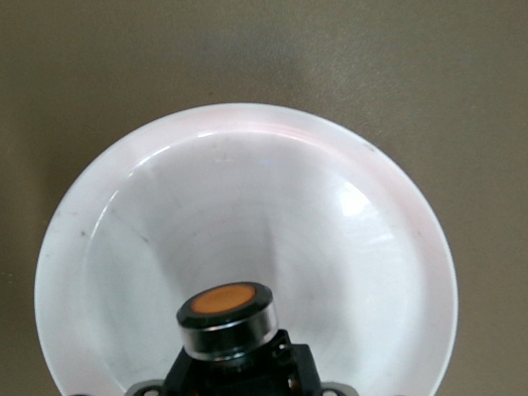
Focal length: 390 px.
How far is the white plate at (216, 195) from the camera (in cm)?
16.6
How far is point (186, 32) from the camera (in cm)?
16.2
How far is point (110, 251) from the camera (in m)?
0.18
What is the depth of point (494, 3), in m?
0.16
